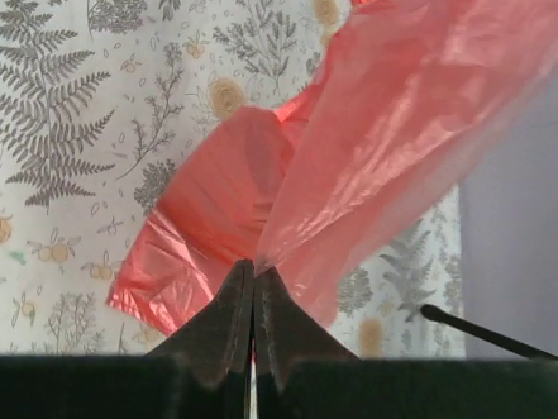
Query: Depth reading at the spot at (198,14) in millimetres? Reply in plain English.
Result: The depth at the spot at (198,14) is 440 millimetres.
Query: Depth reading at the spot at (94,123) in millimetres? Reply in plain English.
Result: The depth at the spot at (94,123) is 371 millimetres.
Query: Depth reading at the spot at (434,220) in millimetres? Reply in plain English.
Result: The depth at the spot at (434,220) is 632 millimetres.
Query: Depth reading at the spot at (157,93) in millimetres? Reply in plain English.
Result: The depth at the spot at (157,93) is 406 millimetres.
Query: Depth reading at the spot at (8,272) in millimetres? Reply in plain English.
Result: The depth at the spot at (8,272) is 323 millimetres.
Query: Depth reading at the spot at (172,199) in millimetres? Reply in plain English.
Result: The depth at the spot at (172,199) is 385 millimetres.
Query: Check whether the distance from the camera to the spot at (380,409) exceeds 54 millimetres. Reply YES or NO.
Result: NO.
